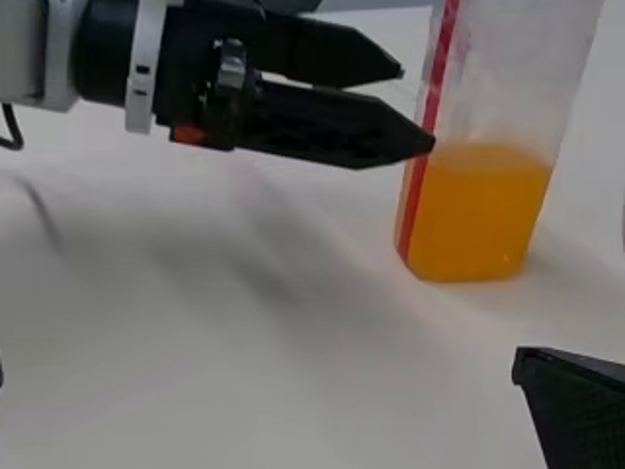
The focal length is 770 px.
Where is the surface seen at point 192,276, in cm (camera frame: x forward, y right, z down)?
(35.4, -5.6, 2.0)

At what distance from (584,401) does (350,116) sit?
0.776 ft

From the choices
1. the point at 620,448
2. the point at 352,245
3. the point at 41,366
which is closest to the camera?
the point at 620,448

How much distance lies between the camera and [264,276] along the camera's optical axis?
36.1cm

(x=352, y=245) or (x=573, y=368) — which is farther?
(x=352, y=245)

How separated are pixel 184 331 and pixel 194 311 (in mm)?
14

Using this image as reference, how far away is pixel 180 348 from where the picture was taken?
1.007 ft

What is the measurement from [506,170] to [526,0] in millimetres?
70

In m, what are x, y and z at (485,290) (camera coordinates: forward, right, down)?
(0.377, 0.078, 0.027)

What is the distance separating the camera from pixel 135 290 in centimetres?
33.9

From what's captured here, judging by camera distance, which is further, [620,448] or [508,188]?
[508,188]

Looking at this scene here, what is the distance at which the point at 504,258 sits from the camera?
0.378 meters

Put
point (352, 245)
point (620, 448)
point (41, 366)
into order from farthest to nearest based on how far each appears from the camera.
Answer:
point (352, 245) → point (41, 366) → point (620, 448)

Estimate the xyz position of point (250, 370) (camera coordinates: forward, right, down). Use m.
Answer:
(0.302, -0.025, 0.054)

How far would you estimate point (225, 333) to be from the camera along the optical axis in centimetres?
32.0

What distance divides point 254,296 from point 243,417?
79 mm

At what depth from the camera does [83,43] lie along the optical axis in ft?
1.017

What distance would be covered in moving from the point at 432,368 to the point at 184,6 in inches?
6.92

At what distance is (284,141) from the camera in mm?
320

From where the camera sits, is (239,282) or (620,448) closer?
(620,448)

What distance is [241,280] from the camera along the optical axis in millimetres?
357

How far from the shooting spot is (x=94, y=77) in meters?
0.316

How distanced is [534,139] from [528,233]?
48 millimetres
